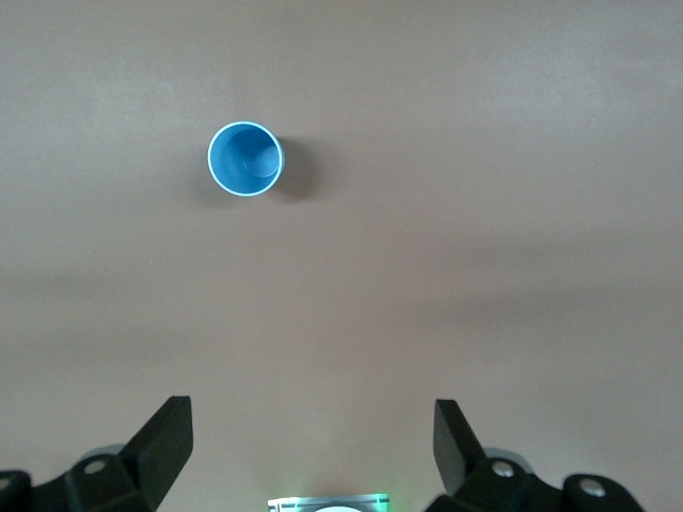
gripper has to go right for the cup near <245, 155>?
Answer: no
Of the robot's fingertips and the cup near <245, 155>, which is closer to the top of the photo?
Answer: the cup near <245, 155>
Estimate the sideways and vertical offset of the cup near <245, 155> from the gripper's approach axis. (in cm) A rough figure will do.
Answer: 11 to the left, 15 up
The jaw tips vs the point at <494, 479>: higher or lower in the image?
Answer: higher
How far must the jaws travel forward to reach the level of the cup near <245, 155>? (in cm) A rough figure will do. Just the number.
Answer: 39
